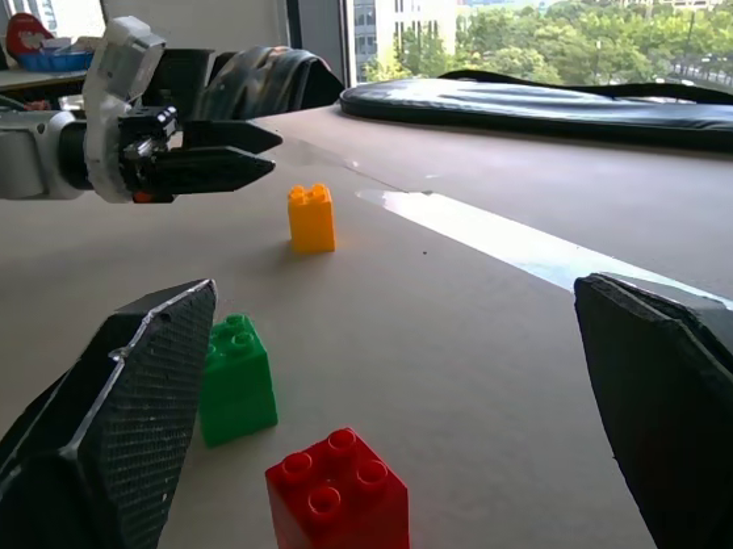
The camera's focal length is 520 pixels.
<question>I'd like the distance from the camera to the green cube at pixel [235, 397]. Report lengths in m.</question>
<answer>0.210 m</answer>
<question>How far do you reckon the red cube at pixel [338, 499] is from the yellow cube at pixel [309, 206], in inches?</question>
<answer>9.2 in</answer>
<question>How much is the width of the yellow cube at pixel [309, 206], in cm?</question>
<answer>3.1 cm</answer>
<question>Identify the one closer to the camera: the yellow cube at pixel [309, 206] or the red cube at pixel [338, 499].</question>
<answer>The red cube</answer>
